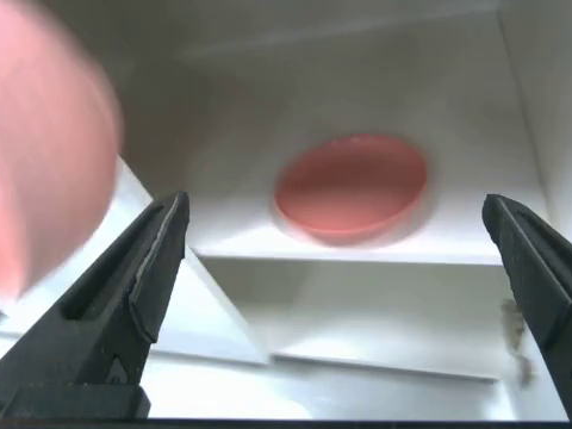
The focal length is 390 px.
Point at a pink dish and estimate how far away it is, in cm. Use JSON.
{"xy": [350, 185], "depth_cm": 44.2}
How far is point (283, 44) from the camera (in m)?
0.756
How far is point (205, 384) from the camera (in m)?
0.763
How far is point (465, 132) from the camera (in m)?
0.480
